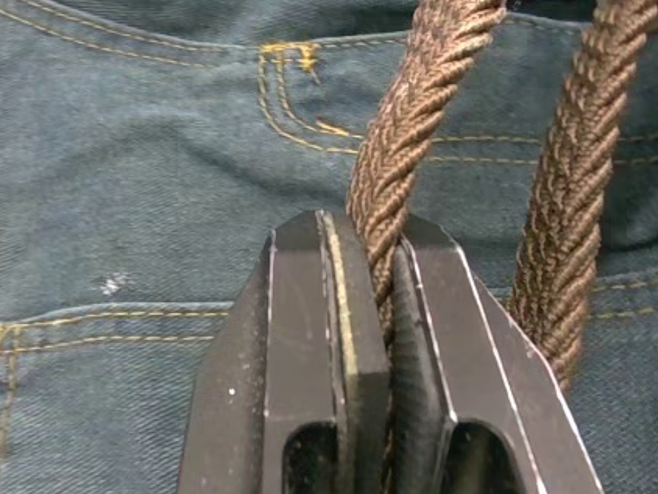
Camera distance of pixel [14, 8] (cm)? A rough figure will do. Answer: Roughly 20 cm.
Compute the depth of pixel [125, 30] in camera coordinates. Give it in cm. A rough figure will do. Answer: Close to 18 cm.
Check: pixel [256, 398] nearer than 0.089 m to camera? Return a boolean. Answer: true
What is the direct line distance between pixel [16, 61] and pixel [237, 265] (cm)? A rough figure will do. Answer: Straight line: 11 cm.
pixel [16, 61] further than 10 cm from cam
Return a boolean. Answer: true
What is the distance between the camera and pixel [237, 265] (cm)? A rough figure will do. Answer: That's 15 cm.
